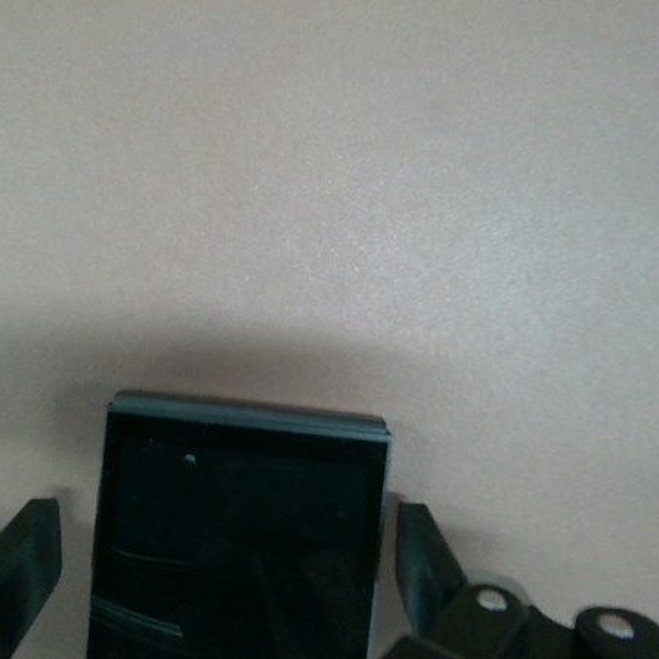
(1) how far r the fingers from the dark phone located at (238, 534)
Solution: 0.025 meters
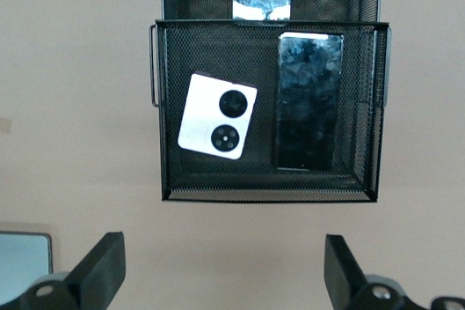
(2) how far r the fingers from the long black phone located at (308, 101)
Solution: 0.246 meters
